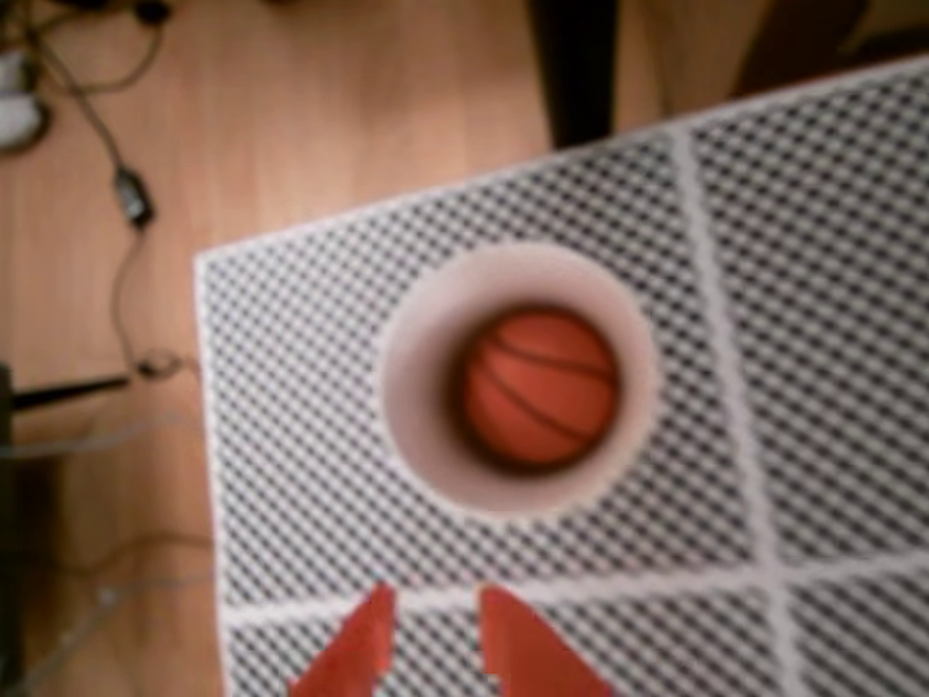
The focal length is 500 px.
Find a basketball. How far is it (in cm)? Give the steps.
Location: (540, 384)
Endpoints: (455, 387), (619, 387)
Size in pixels = 619 - 455 = 164 px
Physical size: about 6.9 cm
Distance from the camera = focal length * physical size / size in pixels = 500 * 6.9 / 164 = 21.0 cm
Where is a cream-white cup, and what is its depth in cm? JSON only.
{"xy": [423, 421], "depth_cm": 19.5}
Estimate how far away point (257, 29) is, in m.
1.021
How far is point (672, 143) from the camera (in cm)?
25.5
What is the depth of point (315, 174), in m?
0.945
